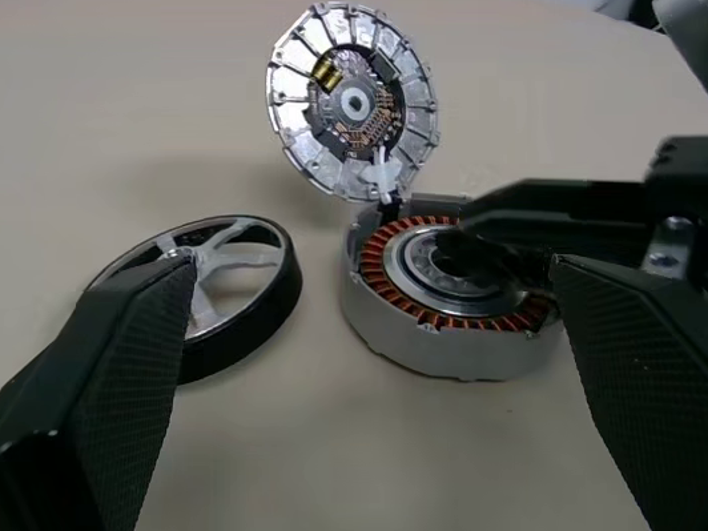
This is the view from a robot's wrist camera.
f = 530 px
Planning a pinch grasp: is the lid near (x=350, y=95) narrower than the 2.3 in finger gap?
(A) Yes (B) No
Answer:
B
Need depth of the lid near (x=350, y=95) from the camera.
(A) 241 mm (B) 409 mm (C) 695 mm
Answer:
A
